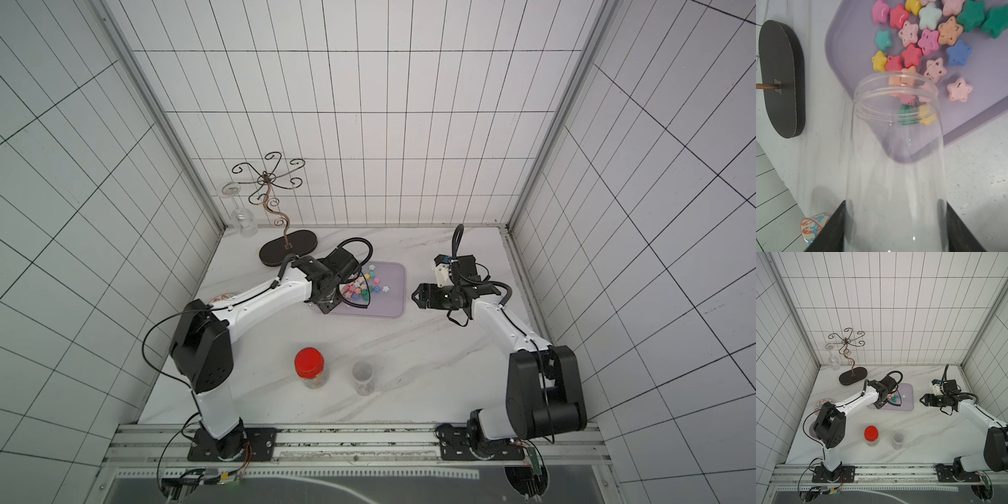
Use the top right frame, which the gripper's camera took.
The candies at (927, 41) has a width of 2 centimetres.
